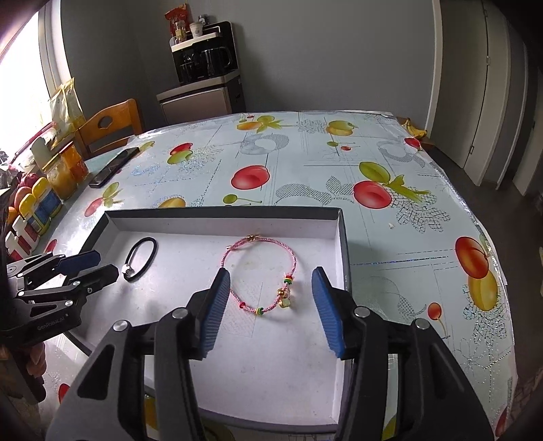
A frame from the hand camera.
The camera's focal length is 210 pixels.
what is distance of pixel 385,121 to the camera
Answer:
About 40.5cm.
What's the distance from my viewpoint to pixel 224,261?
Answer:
That's 19.7cm.
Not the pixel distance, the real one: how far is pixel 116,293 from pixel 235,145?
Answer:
Close to 31.3cm.
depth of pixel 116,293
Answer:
Around 17.9cm.
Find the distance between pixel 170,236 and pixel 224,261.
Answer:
Just about 8.2cm.
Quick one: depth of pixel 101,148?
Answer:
It's 61.4cm away.
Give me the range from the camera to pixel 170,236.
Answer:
It's about 22.7cm away.
